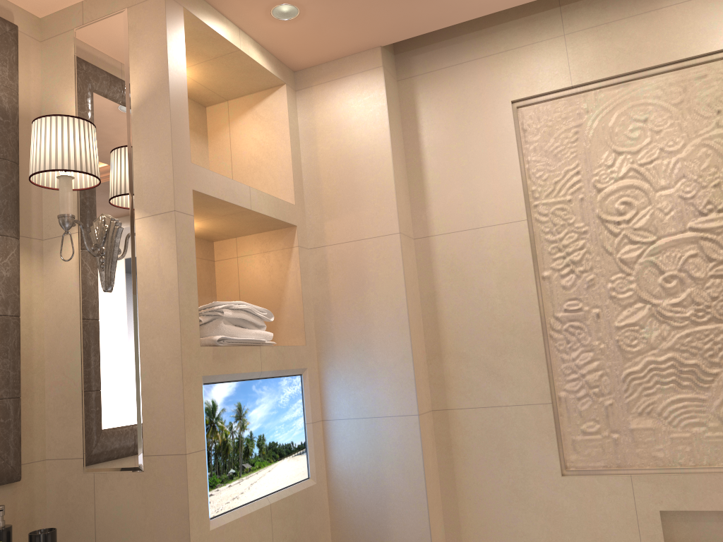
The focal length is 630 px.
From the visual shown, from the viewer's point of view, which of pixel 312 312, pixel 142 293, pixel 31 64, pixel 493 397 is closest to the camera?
pixel 142 293

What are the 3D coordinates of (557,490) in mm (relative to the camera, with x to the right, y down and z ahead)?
(652, 731, 2082)

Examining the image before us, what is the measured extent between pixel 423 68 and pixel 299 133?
54 cm

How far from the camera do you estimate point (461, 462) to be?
2.22 metres

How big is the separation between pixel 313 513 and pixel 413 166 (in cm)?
131

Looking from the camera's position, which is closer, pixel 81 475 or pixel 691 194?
pixel 81 475

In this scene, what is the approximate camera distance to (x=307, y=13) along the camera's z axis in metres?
2.10

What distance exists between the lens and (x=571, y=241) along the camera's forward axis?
2174 mm

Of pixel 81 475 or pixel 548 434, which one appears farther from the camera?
pixel 548 434

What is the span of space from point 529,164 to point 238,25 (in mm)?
1128

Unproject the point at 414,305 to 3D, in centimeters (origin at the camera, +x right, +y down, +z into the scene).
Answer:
(19, 13, 227)

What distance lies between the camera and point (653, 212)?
81.9 inches

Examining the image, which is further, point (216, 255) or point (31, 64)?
point (216, 255)

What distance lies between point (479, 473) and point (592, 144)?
47.8 inches

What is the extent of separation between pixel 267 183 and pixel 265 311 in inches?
22.2

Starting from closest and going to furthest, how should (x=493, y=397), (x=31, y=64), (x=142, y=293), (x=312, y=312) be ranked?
1. (x=142, y=293)
2. (x=31, y=64)
3. (x=493, y=397)
4. (x=312, y=312)

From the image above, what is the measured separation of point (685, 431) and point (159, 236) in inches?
67.1

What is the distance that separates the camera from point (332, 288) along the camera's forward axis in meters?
2.32

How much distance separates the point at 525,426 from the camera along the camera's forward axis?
7.03 feet

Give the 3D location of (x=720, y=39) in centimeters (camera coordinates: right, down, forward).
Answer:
(116, -75, 203)

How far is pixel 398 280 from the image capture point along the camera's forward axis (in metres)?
2.22

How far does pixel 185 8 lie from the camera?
187 centimetres

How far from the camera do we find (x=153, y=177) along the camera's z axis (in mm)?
1731
